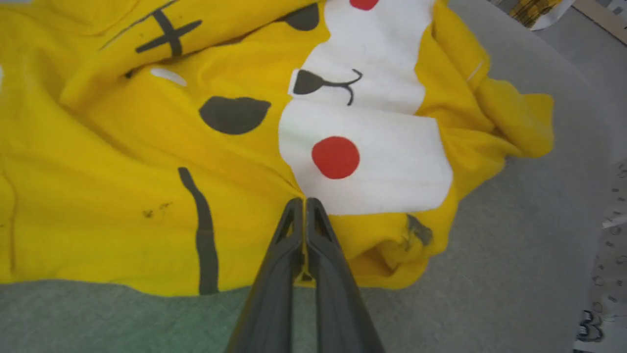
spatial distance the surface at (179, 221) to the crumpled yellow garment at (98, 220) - 3cm.
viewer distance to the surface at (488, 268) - 14cm.
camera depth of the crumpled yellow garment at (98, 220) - 10cm.
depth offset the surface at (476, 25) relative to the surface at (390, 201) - 15cm.
